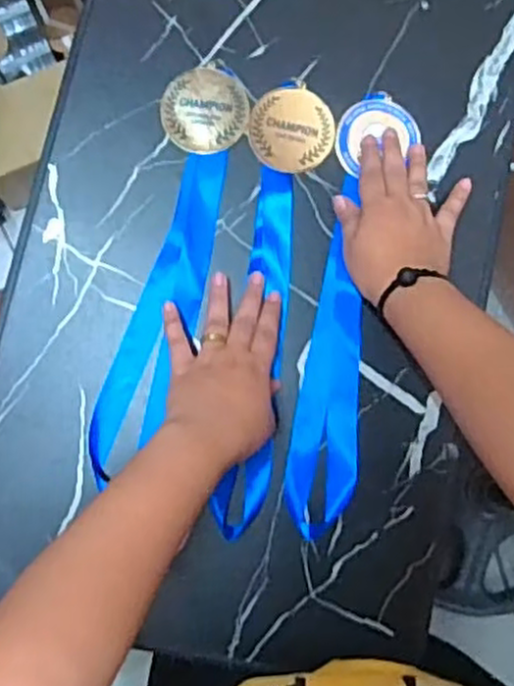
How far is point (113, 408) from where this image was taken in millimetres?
612

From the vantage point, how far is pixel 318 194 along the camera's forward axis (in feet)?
2.07

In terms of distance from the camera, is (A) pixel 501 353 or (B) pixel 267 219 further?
(B) pixel 267 219

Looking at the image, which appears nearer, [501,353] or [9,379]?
[501,353]

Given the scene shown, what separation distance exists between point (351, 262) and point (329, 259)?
0.122ft

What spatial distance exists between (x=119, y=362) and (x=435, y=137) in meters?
0.34

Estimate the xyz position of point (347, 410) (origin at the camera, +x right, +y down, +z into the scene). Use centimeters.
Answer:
(7.6, 5.6, 62.6)

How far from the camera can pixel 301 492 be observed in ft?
2.02

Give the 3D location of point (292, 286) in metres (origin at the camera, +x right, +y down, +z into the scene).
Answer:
(0.031, -0.049, 0.629)

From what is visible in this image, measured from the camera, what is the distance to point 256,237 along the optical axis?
62.8cm

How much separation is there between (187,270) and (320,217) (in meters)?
0.12

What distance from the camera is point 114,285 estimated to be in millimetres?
621

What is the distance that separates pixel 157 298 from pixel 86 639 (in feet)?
0.96

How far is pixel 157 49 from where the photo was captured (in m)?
0.63

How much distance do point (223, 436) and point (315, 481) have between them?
0.14 metres

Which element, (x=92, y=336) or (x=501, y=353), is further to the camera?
(x=92, y=336)

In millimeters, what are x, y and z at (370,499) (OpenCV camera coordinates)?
(95, 129, 627)

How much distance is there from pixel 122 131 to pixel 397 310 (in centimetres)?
28.3

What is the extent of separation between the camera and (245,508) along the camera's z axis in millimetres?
602

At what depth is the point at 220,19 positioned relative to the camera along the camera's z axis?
0.64 metres

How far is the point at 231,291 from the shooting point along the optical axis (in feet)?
2.02
